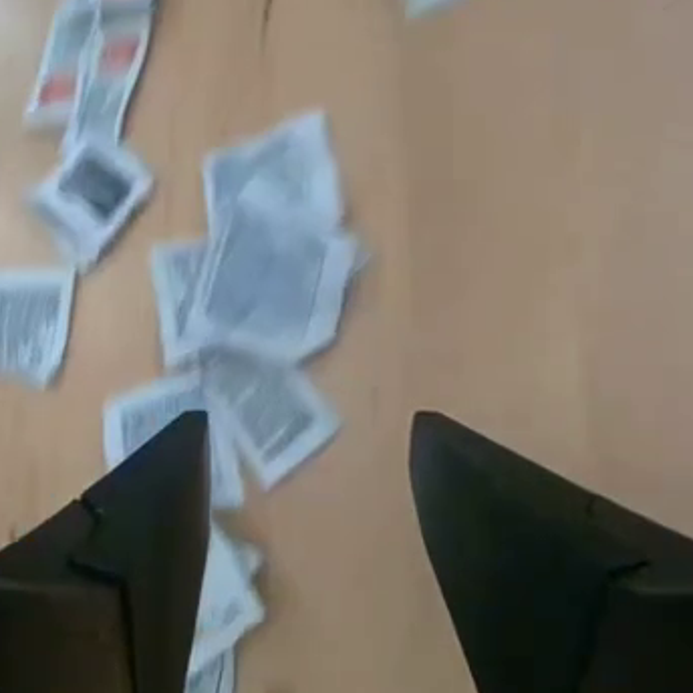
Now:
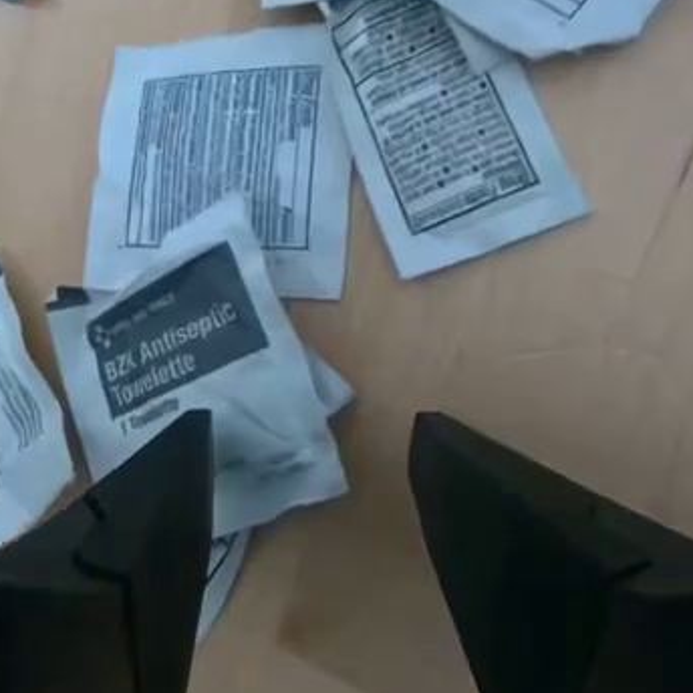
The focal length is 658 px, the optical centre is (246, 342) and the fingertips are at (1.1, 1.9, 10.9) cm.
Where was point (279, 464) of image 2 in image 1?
[236, 607]
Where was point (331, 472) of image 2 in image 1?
[257, 608]
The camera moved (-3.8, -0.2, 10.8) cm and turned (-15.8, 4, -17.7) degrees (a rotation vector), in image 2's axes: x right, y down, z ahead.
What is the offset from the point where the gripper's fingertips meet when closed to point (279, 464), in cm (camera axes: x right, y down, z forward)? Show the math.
In image 1: (236, 607)
Lens distortion: small
Without the rotation = (236, 607) rotated by (15.8, -4, 17.7) degrees = (144, 395)
Shift in x = 144 − 279 = -135 px
Pixels from centre = 144 − 246 = -102 px
Depth = (focal length × move right − pixels from centre × move ahead) ÷ shift = (658 × (-3.8) − (-102) × 10.8) ÷ (-135) = (-2500.4 − (-1101.6)) ÷ (-135) = -1398.8 ÷ (-135) = 10.4 cm
Right of the camera = (x − centre x) × depth ÷ focal length = (279 − 246) × 10.4 ÷ 658 = 0.5 cm
Down from the camera = (y − centre y) × depth ÷ focal length = (464 − 342) × 10.4 ÷ 658 = 1.9 cm
Offset = (right, down, depth) − fingertips = (0.5, 1.9, 10.4) − (1.1, 1.9, 10.9) = (-0.6, 0.0, -0.5) cm
Between the fingers? yes
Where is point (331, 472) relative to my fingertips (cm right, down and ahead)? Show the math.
In image 1: (257, 608)
Lens distortion: small
Without the rotation = (257, 608) rotated by (15.8, -4, 17.7) degrees = (163, 402)
Shift in x = 163 − 331 = -168 px
Pixels from centre = 163 − 246 = -83 px
Depth = (focal length × move right − pixels from centre × move ahead) ÷ shift = (658 × (-3.8) − (-83) × 10.8) ÷ (-168) = (-2500.4 − (-896.4)) ÷ (-168) = -1604 ÷ (-168) = 9.5 cm
Right of the camera = (x − centre x) × depth ÷ focal length = (331 − 246) × 9.5 ÷ 658 = 1.2 cm
Down from the camera = (y − centre y) × depth ÷ focal length = (472 − 342) × 9.5 ÷ 658 = 1.9 cm
Offset = (right, down, depth) − fingertips = (1.2, 1.9, 9.5) − (1.1, 1.9, 10.9) = (0.1, 0.0, -1.4) cm
Between the fingers? yes
